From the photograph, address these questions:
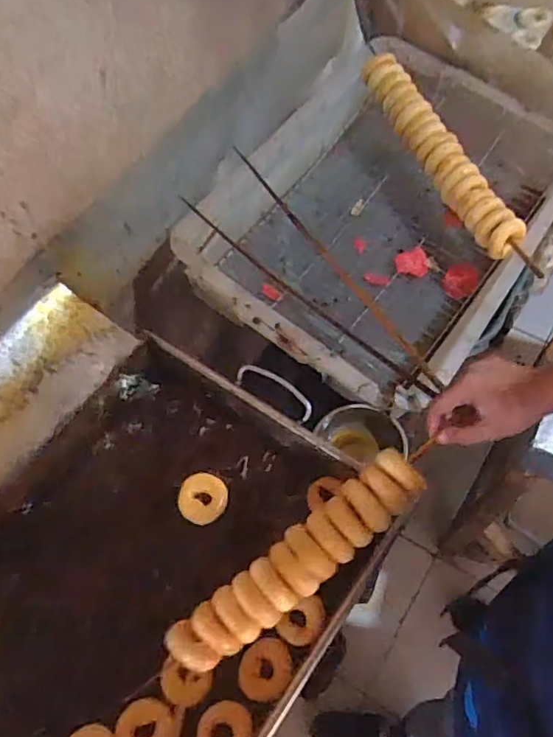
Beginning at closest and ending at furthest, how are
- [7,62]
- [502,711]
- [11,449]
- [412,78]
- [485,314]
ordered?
[502,711]
[7,62]
[11,449]
[485,314]
[412,78]

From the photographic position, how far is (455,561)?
5.022ft

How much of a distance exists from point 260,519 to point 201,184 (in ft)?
1.936

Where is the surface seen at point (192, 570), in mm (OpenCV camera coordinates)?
(-134, 330, 894)

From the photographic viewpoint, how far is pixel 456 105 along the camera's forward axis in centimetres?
112.0

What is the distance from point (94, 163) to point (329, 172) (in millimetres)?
510

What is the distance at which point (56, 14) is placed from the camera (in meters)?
0.697

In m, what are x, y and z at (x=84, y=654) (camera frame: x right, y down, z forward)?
(-0.276, 0.419, 0.801)

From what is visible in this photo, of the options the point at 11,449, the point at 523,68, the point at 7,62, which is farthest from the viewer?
the point at 523,68

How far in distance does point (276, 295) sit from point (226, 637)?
0.583m

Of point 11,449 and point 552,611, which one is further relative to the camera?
point 11,449

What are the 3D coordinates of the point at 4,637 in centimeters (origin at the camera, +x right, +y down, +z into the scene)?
(-37.4, 37.6, 77.2)

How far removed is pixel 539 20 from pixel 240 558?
139.2cm

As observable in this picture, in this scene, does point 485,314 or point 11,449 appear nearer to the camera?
point 11,449

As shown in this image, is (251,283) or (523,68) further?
(523,68)

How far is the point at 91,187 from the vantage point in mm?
869

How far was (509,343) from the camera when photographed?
75.62 inches

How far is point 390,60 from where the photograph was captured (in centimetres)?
112.6

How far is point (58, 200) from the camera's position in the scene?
0.835 meters

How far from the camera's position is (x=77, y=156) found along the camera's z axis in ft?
2.701

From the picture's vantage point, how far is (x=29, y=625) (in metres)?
0.792

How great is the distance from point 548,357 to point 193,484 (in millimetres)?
1146

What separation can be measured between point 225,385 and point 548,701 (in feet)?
1.842
